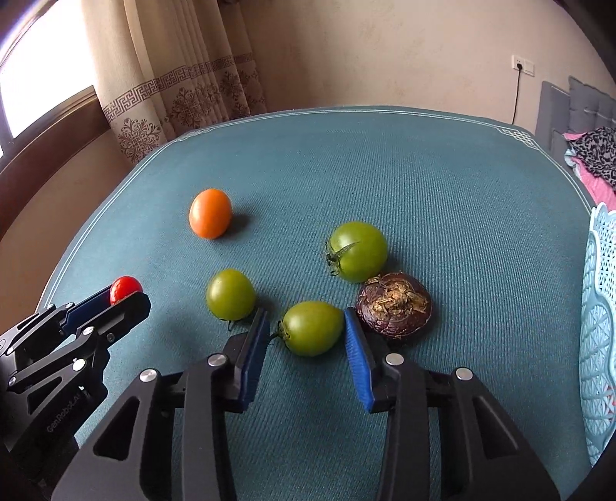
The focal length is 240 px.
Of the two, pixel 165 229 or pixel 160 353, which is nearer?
pixel 160 353

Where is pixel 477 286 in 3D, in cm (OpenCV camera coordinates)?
(10.9, 2.1, 12.1)

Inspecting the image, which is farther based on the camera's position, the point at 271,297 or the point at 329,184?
the point at 329,184

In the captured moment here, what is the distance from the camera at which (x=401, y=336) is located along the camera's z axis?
0.100 m

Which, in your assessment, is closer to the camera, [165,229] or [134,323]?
[134,323]

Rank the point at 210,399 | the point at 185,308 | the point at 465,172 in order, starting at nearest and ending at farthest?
1. the point at 210,399
2. the point at 185,308
3. the point at 465,172

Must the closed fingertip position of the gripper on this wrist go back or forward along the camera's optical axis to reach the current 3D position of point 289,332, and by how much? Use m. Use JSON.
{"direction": "back", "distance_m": 0.021}

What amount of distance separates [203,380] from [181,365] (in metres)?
0.078

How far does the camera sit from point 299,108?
118.1cm

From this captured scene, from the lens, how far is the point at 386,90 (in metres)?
0.990

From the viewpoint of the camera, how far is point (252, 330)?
0.099 meters

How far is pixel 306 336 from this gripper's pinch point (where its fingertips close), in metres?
0.025

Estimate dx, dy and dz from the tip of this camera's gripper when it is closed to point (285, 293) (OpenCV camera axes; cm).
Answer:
(-1.4, -1.2, 1.6)

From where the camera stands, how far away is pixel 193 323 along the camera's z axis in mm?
141

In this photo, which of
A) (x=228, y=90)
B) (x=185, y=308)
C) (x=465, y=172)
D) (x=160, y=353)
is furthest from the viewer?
(x=228, y=90)

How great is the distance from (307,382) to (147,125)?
66.4 cm

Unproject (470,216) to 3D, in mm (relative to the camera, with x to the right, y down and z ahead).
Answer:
(135, -32, 158)

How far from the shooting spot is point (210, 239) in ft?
0.592

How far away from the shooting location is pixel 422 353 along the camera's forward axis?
0.106 m

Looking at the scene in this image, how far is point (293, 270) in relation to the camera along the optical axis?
156 mm

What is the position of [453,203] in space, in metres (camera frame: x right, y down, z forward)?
(0.125, -0.043, 0.169)

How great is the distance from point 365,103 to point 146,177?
1199mm

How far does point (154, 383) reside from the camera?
60 millimetres

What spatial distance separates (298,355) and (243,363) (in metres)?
0.048

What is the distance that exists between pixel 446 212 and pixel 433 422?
0.151 meters

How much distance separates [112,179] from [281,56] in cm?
105.5

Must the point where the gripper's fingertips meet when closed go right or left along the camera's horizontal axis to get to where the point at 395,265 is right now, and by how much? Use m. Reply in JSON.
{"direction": "right", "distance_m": 0.056}
